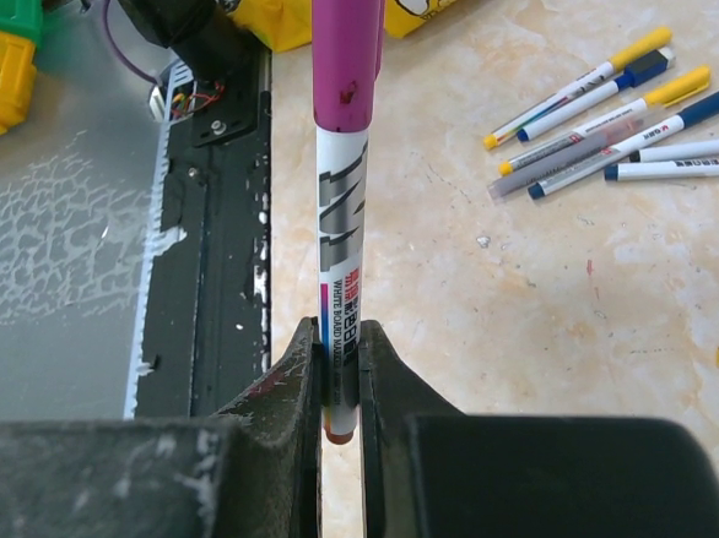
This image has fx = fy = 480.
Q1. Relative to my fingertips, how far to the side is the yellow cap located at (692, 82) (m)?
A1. Around 0.215 m right.

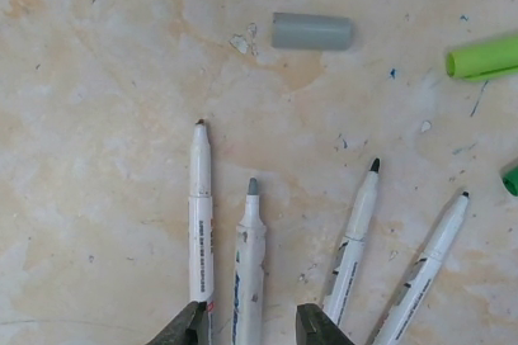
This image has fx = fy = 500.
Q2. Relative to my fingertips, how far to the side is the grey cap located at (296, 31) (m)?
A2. Around 0.016 m right.

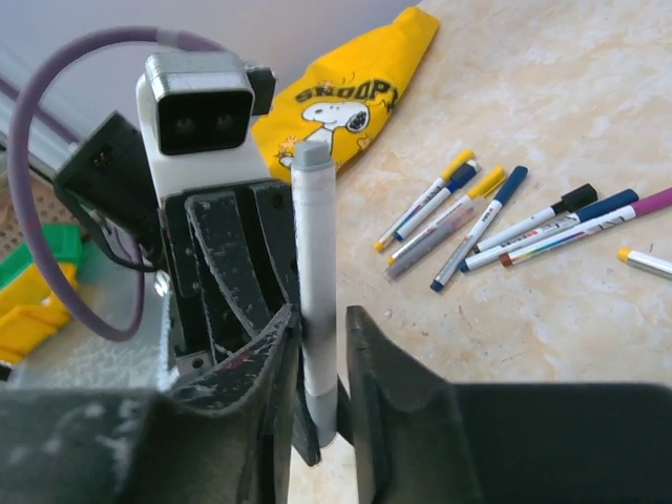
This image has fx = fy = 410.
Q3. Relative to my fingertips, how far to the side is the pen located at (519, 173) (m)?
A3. Around 0.172 m right.

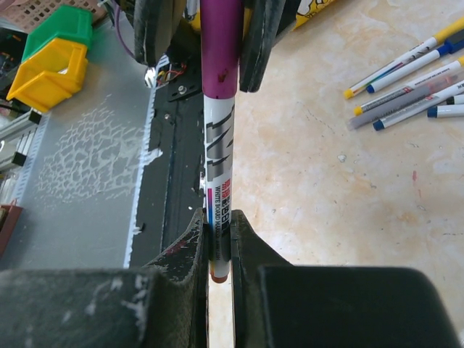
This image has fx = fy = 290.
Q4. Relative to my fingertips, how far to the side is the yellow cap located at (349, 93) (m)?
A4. Around 0.134 m right.

